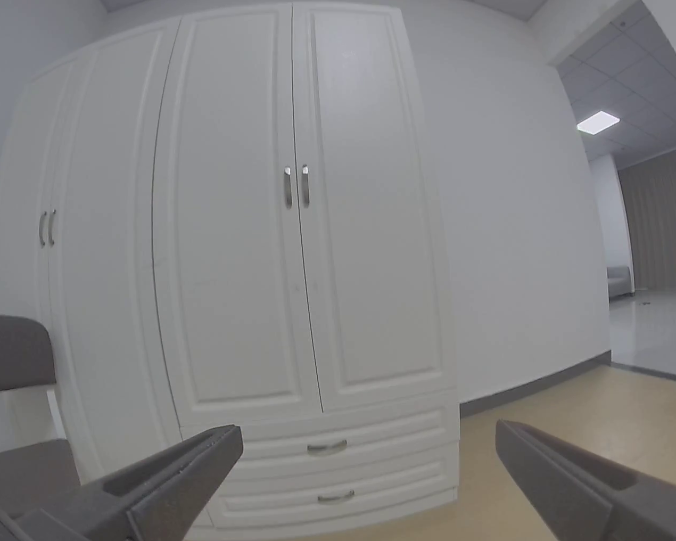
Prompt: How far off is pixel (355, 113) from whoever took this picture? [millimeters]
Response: around 740 mm

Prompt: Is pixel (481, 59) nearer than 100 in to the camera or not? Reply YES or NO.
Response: YES

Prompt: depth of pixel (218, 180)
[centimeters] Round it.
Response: around 69 cm

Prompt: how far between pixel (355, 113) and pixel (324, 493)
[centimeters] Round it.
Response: around 110 cm

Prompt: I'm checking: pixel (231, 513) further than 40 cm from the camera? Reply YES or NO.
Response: YES

